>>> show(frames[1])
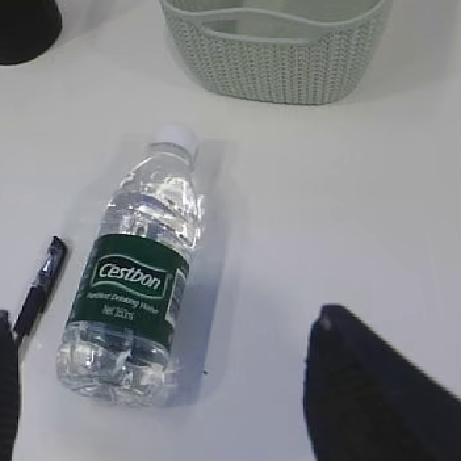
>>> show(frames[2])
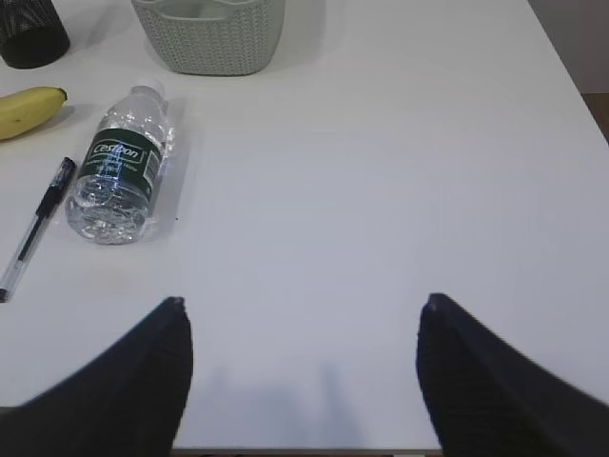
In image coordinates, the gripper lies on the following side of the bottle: right.
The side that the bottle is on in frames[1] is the left.
